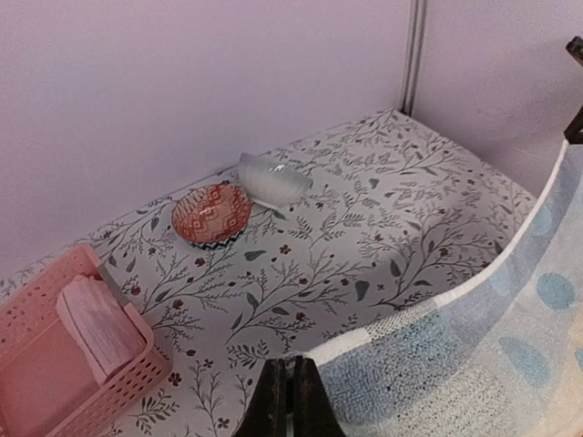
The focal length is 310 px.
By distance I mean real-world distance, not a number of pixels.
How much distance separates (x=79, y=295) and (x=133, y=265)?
116 millimetres

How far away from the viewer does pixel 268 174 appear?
0.437 m

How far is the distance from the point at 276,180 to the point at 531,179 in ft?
1.918

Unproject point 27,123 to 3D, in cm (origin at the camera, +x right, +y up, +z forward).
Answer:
(-37.7, 13.1, 32.6)

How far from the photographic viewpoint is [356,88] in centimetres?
66.5

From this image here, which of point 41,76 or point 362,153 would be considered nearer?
point 41,76

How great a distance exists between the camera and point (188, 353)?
1.117 ft

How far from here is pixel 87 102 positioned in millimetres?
372

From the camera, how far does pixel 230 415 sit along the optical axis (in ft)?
0.942

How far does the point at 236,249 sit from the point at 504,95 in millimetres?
637

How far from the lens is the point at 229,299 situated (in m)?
0.396

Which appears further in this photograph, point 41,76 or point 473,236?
point 473,236

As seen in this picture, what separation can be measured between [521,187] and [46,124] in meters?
0.871

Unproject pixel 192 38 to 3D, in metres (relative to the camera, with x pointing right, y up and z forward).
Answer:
(-0.147, 0.269, 0.409)

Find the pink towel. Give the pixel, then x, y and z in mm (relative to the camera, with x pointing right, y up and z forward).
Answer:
(97, 325), at (-223, -130, 301)

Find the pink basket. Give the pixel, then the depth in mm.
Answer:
(54, 394), 279 mm

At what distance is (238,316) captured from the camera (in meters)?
0.377

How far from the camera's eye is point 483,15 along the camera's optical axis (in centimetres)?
47.8

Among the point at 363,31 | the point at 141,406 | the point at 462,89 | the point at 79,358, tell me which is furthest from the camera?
the point at 462,89
